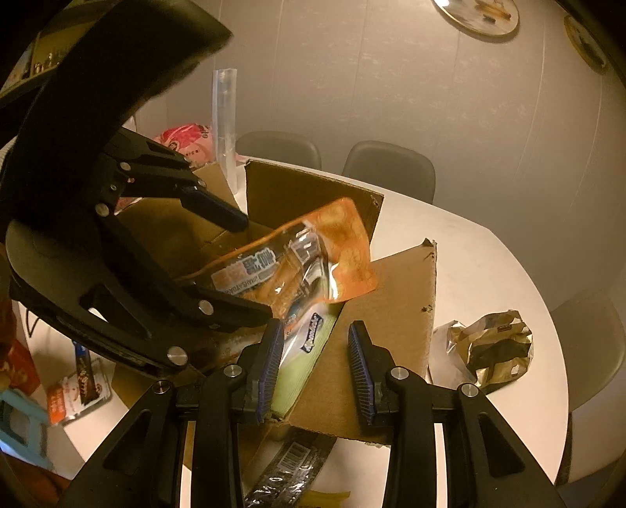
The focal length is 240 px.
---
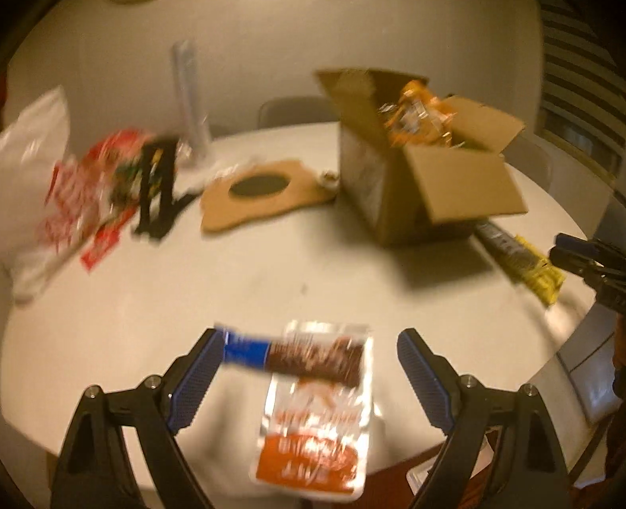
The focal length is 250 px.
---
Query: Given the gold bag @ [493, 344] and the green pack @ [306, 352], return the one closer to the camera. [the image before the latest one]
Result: the green pack
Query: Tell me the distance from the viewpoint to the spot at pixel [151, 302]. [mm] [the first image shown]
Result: approx. 80 mm
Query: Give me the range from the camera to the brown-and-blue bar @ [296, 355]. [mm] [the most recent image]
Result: approx. 152 mm
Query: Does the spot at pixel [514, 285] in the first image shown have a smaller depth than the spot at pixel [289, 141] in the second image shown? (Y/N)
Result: Y
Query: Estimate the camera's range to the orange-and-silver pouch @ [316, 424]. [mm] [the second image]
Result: approx. 122 mm
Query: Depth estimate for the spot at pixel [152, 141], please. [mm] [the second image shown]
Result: approx. 272 mm
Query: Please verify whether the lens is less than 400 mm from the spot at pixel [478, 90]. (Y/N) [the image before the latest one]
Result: N
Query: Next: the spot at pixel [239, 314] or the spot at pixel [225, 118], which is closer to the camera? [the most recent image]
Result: the spot at pixel [239, 314]
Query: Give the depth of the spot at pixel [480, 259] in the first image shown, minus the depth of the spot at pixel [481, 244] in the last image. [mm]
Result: 199 mm
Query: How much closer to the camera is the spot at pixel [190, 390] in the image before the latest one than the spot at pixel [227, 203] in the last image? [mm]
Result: 259 mm
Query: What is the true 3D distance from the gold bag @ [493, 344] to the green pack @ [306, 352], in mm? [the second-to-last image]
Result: approx. 226 mm
